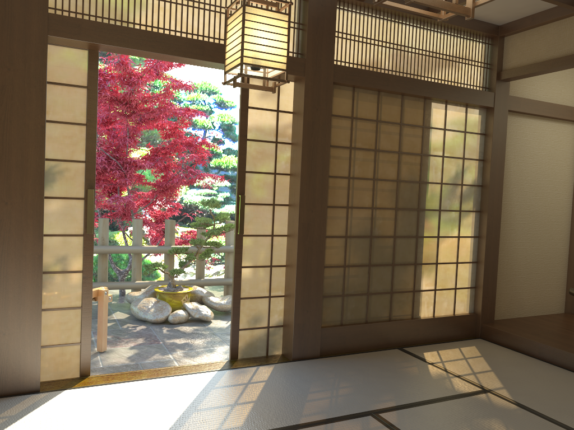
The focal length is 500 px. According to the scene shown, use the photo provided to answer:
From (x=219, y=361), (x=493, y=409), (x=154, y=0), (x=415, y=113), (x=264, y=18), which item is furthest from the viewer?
(x=415, y=113)

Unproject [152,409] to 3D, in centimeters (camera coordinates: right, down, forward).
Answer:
(-80, 116, 296)

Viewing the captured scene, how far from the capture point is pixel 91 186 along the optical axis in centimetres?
338

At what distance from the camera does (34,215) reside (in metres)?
3.07

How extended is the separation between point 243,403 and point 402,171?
2421 millimetres

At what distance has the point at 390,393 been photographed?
3.36 m

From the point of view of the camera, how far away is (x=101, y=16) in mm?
3252

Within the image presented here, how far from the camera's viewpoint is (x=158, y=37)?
3.34 metres

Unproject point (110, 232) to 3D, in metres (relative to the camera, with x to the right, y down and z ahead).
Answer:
(-3.34, 0.33, 9.38)

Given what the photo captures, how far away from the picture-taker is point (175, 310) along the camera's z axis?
5572 mm

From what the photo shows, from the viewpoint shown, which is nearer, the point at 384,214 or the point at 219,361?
the point at 219,361

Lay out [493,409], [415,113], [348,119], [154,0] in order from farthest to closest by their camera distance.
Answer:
[415,113] → [348,119] → [154,0] → [493,409]

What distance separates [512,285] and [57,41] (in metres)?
4.62

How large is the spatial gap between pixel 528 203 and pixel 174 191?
4.38 meters

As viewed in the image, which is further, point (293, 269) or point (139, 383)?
point (293, 269)

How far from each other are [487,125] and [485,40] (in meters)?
0.81

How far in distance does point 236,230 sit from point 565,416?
8.33ft

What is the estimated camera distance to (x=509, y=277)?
200 inches

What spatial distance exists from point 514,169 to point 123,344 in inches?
163

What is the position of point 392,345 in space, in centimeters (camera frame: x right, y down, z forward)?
(94, 117, 443)

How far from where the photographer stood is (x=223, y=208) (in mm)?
10206

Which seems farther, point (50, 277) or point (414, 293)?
point (414, 293)

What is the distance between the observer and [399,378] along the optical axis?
3639 millimetres
